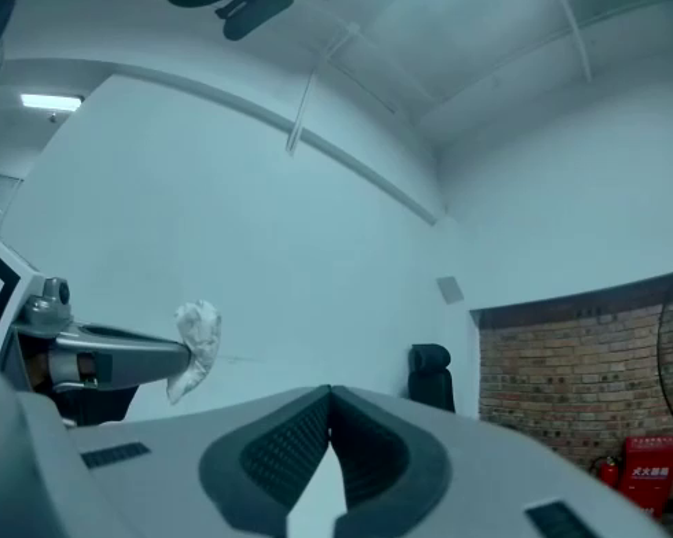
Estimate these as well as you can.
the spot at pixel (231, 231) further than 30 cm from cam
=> yes
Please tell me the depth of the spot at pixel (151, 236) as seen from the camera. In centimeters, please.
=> The spot at pixel (151, 236) is at a depth of 53.7 cm.
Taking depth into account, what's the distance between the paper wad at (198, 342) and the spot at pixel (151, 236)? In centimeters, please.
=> The straight-line distance between the paper wad at (198, 342) and the spot at pixel (151, 236) is 64.5 cm.
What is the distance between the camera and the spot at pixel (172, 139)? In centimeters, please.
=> In camera coordinates, the spot at pixel (172, 139) has a depth of 62.1 cm.
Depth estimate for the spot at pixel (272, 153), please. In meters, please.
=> The spot at pixel (272, 153) is at a depth of 0.876 m.
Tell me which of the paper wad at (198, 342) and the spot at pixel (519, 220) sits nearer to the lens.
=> In the comparison between the paper wad at (198, 342) and the spot at pixel (519, 220), the closer to the camera is the paper wad at (198, 342).
